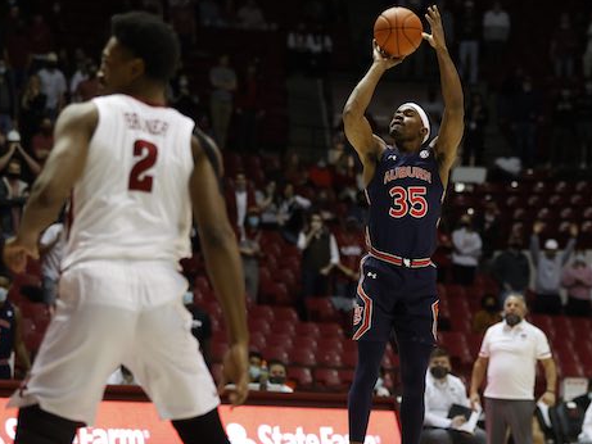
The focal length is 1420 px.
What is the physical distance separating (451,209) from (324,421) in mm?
13841

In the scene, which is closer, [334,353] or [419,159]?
[419,159]

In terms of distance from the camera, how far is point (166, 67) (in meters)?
5.25

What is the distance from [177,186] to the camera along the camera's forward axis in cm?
512

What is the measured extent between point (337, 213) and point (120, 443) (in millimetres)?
11242

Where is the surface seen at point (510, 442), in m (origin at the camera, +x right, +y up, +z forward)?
(2.68, -2.75, 17.77)

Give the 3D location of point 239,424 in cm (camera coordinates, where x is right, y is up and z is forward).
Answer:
(-48, -170, 1196)

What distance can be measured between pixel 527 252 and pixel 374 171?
1722 centimetres

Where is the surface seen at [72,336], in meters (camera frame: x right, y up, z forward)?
(-0.77, -0.40, 4.91)

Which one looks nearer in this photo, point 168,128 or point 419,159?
point 168,128

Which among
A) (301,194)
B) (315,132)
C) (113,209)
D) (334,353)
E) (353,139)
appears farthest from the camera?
(315,132)

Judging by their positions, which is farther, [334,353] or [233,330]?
[334,353]

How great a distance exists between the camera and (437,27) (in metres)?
8.33

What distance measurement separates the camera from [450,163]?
8568 millimetres

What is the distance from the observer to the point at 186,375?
505cm

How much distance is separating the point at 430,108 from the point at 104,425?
59.8 ft

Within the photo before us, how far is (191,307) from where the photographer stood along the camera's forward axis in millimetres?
16052

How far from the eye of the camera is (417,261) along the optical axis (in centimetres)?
838

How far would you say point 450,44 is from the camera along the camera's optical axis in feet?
96.3

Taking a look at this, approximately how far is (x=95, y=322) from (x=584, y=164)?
924 inches

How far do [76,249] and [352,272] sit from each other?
592 inches

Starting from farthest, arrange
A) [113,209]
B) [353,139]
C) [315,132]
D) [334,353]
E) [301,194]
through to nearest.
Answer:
[315,132], [301,194], [334,353], [353,139], [113,209]

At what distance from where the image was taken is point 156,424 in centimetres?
1163
